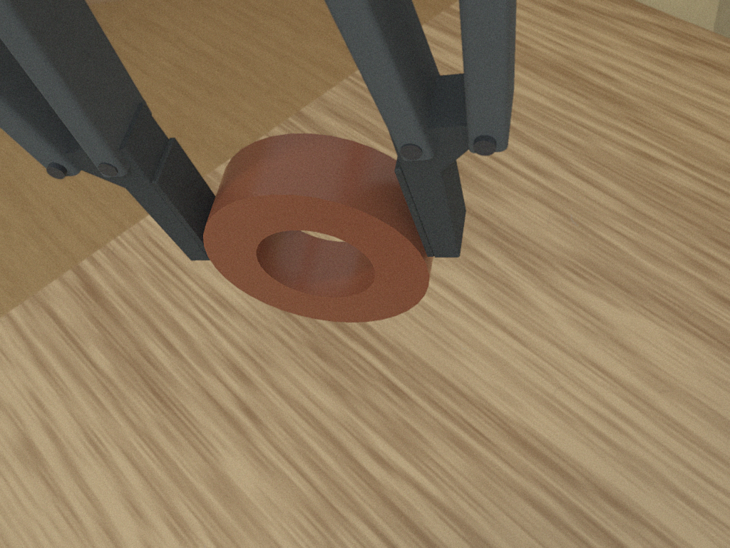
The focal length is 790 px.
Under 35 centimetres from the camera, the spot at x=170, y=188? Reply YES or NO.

YES

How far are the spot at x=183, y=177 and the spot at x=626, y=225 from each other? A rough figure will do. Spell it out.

thirty-seven centimetres

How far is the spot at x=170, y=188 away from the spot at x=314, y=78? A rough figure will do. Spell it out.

two hundred one centimetres

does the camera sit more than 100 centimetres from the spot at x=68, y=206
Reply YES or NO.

YES

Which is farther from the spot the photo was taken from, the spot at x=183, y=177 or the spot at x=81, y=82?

the spot at x=183, y=177

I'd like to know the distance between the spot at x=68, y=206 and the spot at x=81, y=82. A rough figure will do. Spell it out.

one hundred ninety centimetres

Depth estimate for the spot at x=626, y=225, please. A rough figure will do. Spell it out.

fifty-one centimetres

